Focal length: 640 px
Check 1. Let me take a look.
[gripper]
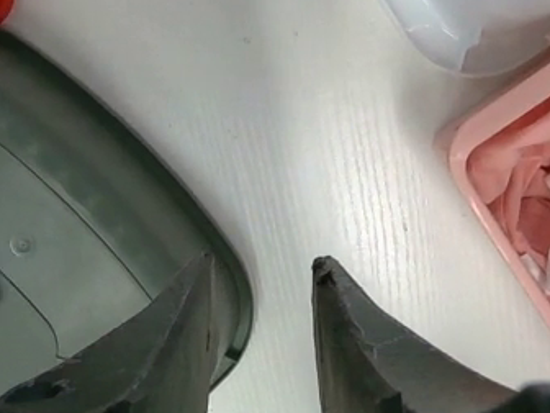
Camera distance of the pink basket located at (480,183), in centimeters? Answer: About 27.0 centimeters
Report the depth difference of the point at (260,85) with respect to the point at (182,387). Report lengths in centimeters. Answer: About 24.2 centimeters
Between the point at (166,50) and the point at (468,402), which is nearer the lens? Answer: The point at (468,402)
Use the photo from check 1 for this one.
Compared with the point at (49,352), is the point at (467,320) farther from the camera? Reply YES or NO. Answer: YES
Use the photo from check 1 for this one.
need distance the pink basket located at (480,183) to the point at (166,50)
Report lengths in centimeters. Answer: About 17.1 centimeters
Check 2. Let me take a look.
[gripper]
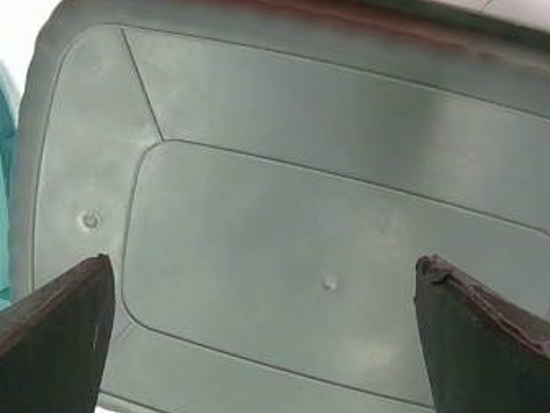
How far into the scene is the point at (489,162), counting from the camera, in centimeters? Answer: About 26.7 centimeters
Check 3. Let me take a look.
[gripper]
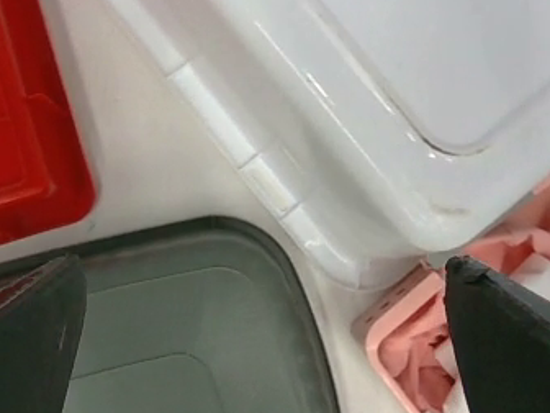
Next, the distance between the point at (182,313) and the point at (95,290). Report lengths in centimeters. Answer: About 5.3 centimeters
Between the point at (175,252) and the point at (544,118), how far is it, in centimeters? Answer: About 22.1 centimeters
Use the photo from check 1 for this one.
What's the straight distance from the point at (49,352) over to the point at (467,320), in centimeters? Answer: About 22.3 centimeters
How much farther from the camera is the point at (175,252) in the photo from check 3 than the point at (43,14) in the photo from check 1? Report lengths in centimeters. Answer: 6.2 centimeters
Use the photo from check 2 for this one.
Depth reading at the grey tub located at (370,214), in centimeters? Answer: About 28.3 centimeters
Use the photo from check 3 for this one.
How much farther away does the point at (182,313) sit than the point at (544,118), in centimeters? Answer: About 5.5 centimeters
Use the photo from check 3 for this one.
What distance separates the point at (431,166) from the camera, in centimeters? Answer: About 31.8 centimeters
